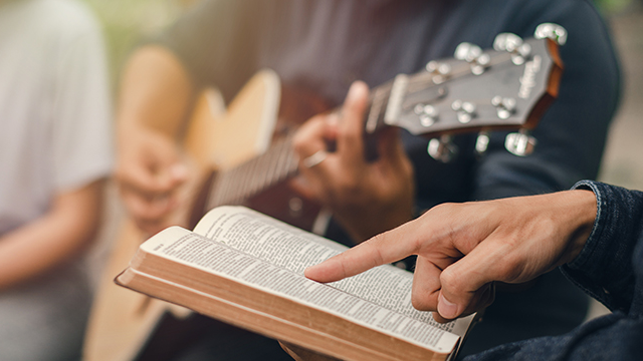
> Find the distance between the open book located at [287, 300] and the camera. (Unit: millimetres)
Approximately 357 millimetres
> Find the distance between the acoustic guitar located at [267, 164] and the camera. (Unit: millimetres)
Approximately 757 millimetres
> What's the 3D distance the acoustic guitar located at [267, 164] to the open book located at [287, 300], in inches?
Approximately 16.5 inches
